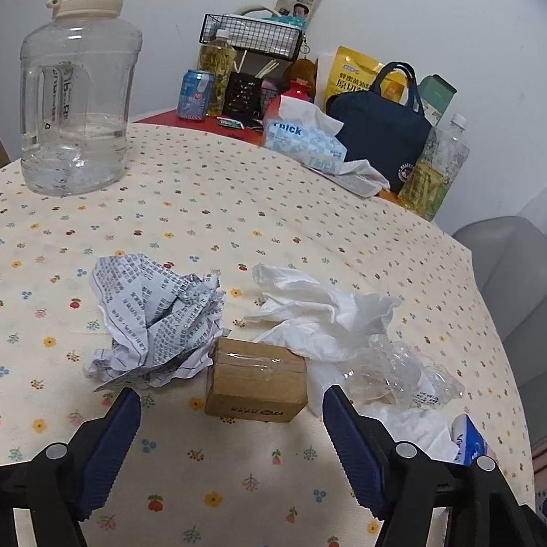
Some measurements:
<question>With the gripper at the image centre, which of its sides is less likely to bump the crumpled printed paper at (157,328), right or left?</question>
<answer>right</answer>
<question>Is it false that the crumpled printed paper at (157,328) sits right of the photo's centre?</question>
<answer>yes</answer>
